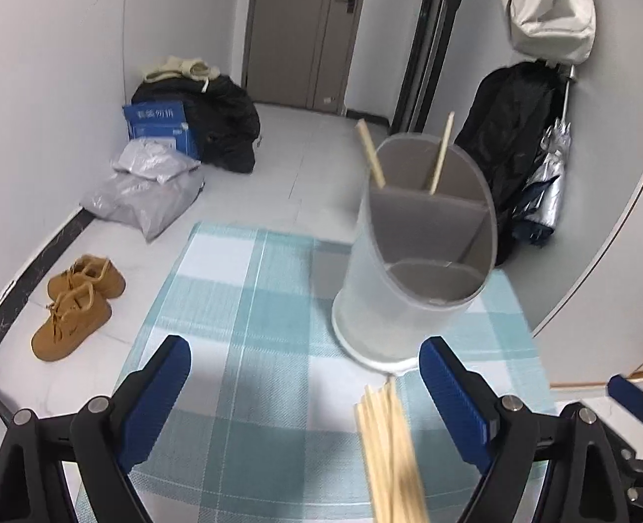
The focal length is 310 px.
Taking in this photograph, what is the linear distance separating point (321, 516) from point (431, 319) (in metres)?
0.161

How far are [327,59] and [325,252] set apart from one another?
2.240 meters

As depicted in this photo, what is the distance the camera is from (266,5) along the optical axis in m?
1.691

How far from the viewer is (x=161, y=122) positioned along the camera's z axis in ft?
3.268

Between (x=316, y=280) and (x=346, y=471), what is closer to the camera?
(x=346, y=471)

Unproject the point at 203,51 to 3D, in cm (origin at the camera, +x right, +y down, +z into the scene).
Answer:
(-70.7, -129.4, 145.0)

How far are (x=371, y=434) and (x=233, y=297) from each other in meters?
0.180

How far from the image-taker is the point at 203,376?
0.222m

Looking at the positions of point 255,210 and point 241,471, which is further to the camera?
point 255,210

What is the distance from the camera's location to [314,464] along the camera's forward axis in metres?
0.188

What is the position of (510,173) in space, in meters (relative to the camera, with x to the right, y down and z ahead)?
(0.324, -0.147, 0.433)

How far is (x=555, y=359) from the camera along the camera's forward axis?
18.35 inches

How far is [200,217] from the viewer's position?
3.387 ft

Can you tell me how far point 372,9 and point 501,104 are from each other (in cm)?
204.8

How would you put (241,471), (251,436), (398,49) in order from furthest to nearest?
(398,49) → (251,436) → (241,471)

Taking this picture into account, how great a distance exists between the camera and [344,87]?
2.136 meters

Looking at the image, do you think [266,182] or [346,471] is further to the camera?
[266,182]

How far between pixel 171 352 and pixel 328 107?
2534 millimetres

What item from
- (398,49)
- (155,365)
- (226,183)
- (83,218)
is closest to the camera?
(155,365)

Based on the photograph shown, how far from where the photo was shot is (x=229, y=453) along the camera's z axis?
0.594 feet

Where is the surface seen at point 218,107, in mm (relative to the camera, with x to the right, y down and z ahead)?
(-408, -621, 1073)

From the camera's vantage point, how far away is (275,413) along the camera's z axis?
214mm

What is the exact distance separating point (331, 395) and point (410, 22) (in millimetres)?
2460
